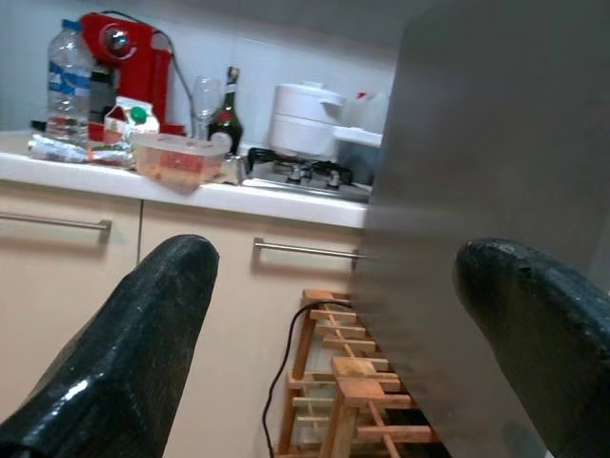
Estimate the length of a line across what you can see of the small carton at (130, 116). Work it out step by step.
Actual size ≈ 8.3 cm
Endpoints: (104, 122), (152, 113)
Size in pixels = √((152 − 104)² + (122 − 113)²) = 49 px
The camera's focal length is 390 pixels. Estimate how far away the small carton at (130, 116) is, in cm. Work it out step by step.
Distance from the camera = focal length × actual size ÷ size in pixels = 390 × 8.3 ÷ 49 = 66.1 cm
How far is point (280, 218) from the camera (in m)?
0.65
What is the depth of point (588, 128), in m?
0.27
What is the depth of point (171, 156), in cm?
57.4
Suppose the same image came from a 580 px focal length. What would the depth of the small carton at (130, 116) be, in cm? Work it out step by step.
Distance from the camera = focal length × actual size ÷ size in pixels = 580 × 8.3 ÷ 49 = 98.2 cm
